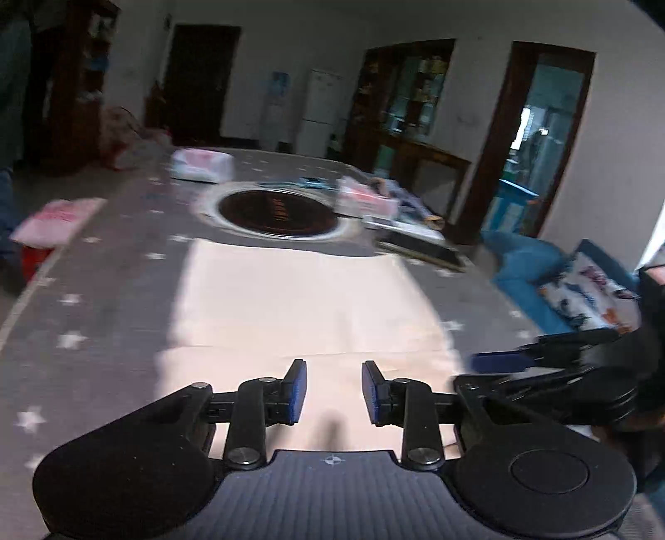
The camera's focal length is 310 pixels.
<question>Checking: how far is the spot at pixel (445, 168) from the spot at pixel (254, 39)?
A: 11.4 ft
B: 22.5 ft
C: 44.5 ft
D: 87.7 ft</question>
<answer>A</answer>
<question>Seen from the camera, which is farther off, the spot at pixel (270, 162) or the spot at pixel (445, 168)?
A: the spot at pixel (270, 162)
B: the spot at pixel (445, 168)</question>
<answer>B</answer>
<question>Quick one: depth of the spot at pixel (531, 268)?
A: 4.4 ft
B: 18.1 ft
C: 8.9 ft</question>
<answer>A</answer>
<question>Which one is closer to the lens, the spot at pixel (575, 170) or the spot at pixel (254, 39), in this image?
A: the spot at pixel (254, 39)
B: the spot at pixel (575, 170)</question>
<answer>B</answer>
